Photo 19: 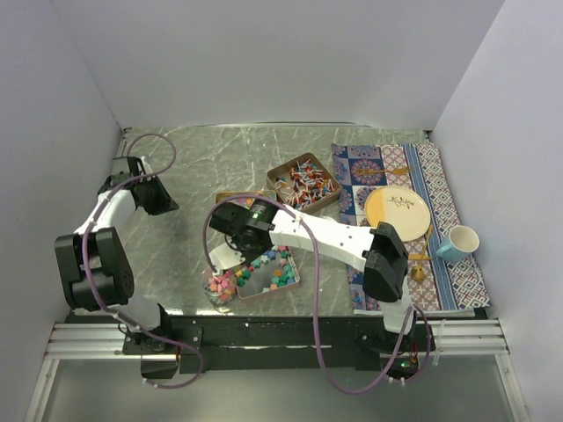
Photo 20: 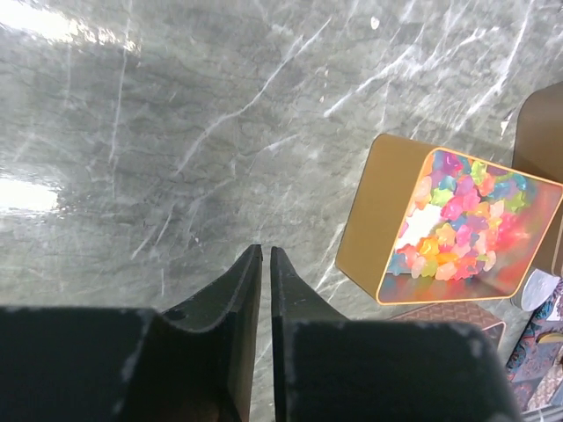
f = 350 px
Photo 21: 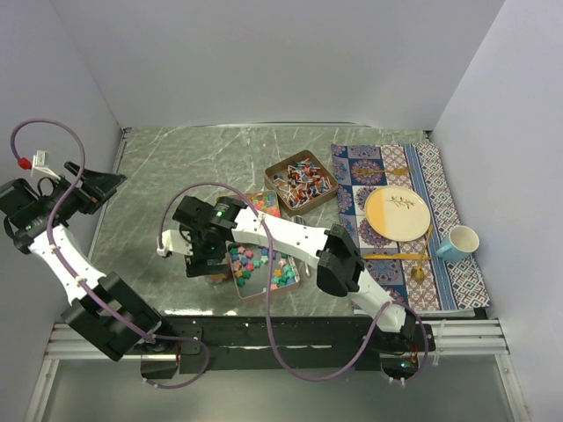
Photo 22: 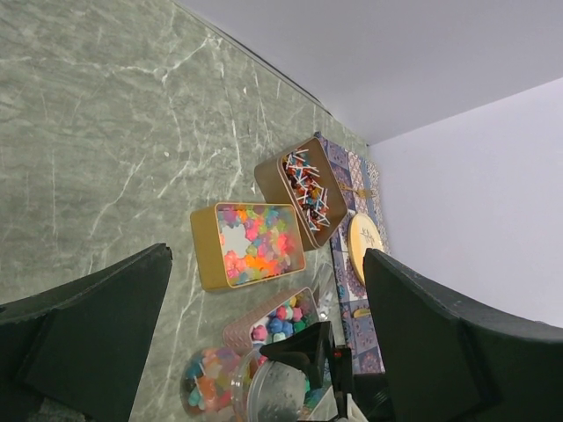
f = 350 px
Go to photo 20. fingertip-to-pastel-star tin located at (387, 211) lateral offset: 3.1 inches right.
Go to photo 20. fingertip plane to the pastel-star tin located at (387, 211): 2.7 inches.
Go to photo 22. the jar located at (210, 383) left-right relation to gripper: Left.
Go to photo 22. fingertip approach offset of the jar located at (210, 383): 0.9 inches.
